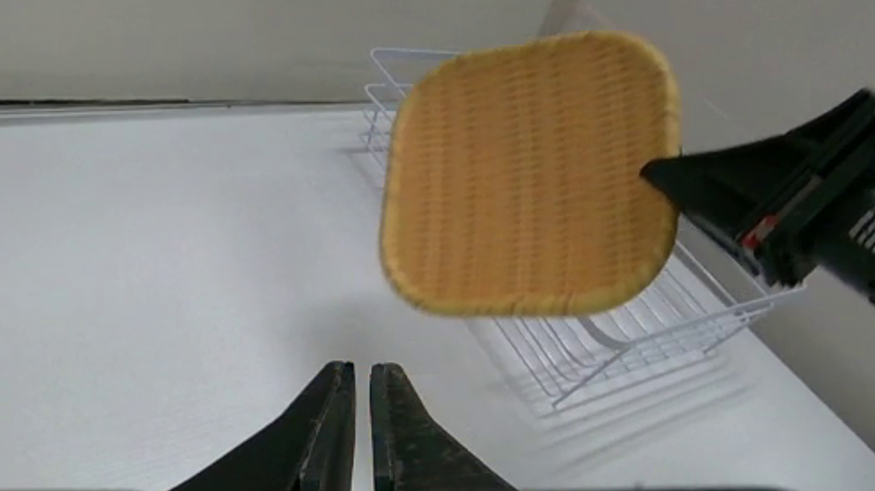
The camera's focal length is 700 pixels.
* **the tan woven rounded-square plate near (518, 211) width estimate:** 167 mm
